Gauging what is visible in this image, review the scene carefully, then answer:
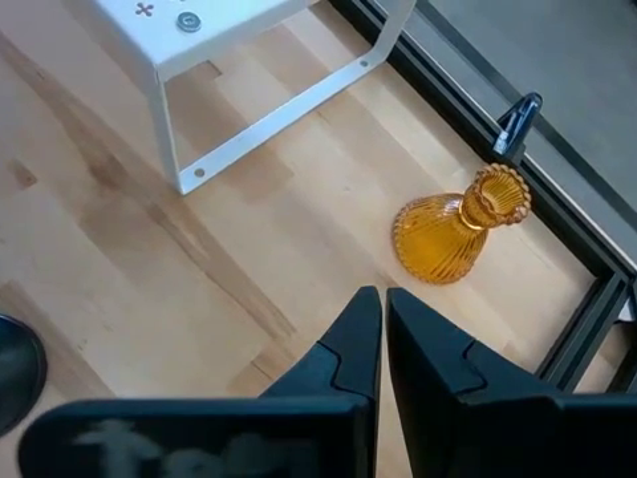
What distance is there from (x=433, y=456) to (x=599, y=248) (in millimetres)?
338

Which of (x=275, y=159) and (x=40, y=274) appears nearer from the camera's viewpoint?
(x=40, y=274)

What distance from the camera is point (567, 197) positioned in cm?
35.0

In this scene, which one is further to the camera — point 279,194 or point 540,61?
point 540,61

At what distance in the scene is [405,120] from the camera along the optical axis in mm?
363

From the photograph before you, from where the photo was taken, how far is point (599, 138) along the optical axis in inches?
62.29

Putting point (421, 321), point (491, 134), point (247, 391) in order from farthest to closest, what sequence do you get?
point (491, 134)
point (247, 391)
point (421, 321)

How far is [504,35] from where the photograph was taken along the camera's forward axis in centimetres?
165.5

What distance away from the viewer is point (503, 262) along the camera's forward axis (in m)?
0.335

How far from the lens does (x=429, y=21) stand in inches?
62.54

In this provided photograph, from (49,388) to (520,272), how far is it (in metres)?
0.326

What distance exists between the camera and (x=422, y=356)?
0.074m

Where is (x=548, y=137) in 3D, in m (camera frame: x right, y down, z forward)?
(0.848, -0.374, 1.528)

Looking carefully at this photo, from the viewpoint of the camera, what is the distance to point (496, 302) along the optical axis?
0.321 m

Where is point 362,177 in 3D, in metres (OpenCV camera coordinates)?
(0.035, -0.048, 0.336)

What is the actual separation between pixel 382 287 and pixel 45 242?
8.51 inches

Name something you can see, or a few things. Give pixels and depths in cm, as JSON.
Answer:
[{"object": "amber holder", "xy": [458, 235], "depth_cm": 28.6}, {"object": "black frame rail", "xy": [581, 231], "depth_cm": 33.7}]

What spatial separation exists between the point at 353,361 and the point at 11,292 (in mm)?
266
